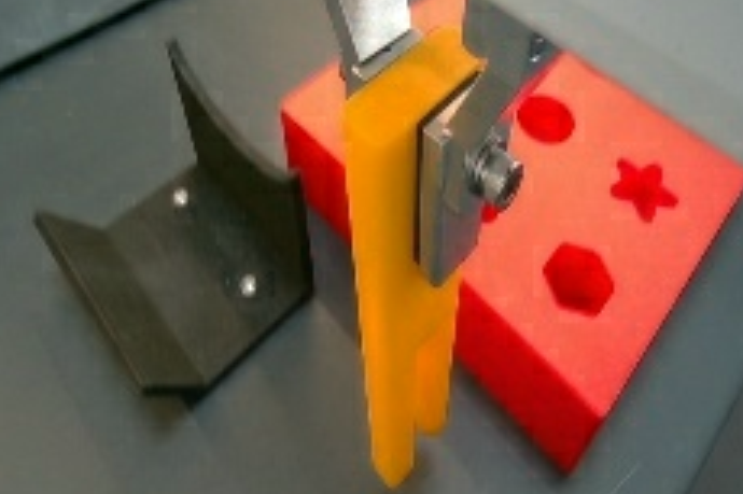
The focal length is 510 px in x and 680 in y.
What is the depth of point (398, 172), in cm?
12.5
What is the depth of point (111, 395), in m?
0.276
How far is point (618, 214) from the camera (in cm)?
27.7
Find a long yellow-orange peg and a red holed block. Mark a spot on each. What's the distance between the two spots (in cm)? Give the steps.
Long yellow-orange peg: pixel (408, 327), depth ≈ 17.4 cm
Red holed block: pixel (618, 208), depth ≈ 27.9 cm
Difference across the image ≈ 13.0 cm
Depth difference = 27.9 − 17.4 = 10.5 cm
Distance = √(difference across the image² + depth difference²) = √(13.0² + 10.5²) = 16.7 cm
